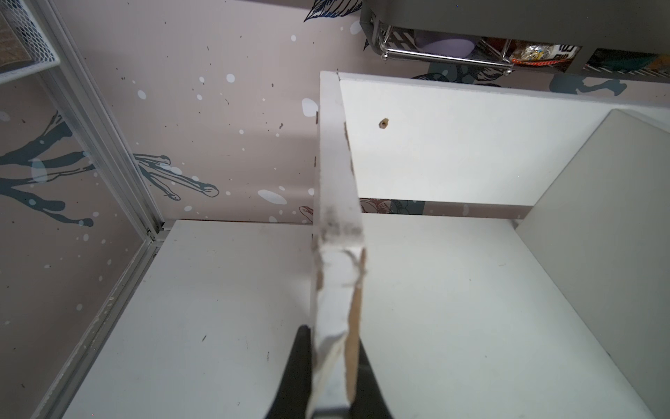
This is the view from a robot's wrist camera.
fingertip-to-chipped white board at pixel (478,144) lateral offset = 99 millimeters to the right
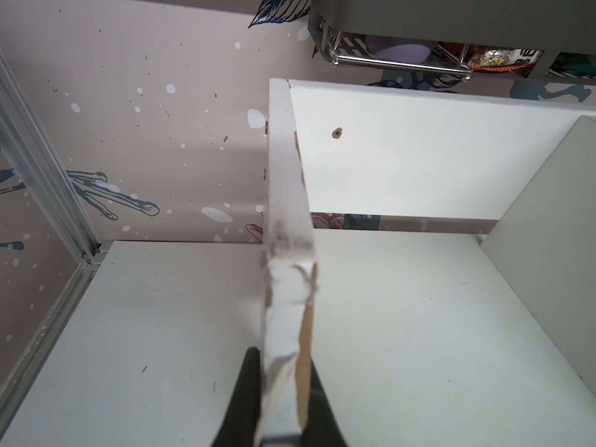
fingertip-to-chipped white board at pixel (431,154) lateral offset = 94 millimeters to the right
